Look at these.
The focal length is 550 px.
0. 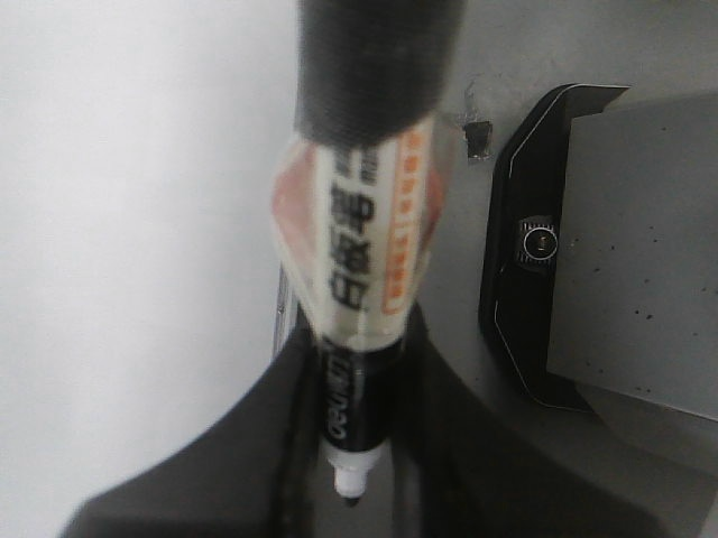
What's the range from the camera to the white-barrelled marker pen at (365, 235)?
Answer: The range from the camera to the white-barrelled marker pen at (365, 235) is 76 millimeters.
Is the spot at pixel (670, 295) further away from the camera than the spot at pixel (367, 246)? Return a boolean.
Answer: true
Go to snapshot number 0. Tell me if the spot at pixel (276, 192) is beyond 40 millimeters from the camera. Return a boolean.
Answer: true
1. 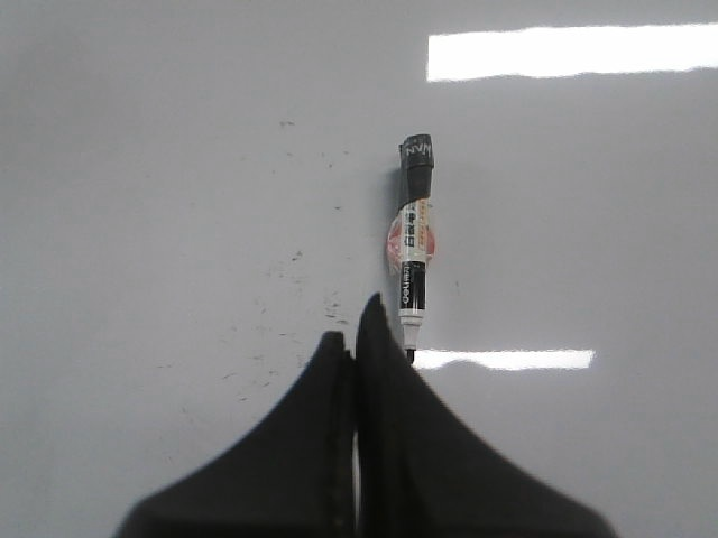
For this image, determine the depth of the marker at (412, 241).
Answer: The distance from the camera to the marker at (412, 241) is 322 millimeters.
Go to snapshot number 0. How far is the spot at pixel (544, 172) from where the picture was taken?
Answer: From the lens, the spot at pixel (544, 172) is about 876 millimeters away.
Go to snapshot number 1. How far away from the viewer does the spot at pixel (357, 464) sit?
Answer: The range from the camera to the spot at pixel (357, 464) is 106 millimeters.
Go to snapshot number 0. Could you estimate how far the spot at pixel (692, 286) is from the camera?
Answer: Seen from the camera, the spot at pixel (692, 286) lies at a depth of 529 millimeters.
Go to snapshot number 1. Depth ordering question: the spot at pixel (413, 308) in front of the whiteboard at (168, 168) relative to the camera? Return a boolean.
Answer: true
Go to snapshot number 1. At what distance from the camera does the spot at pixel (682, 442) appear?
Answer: The spot at pixel (682, 442) sits 315 millimeters from the camera.
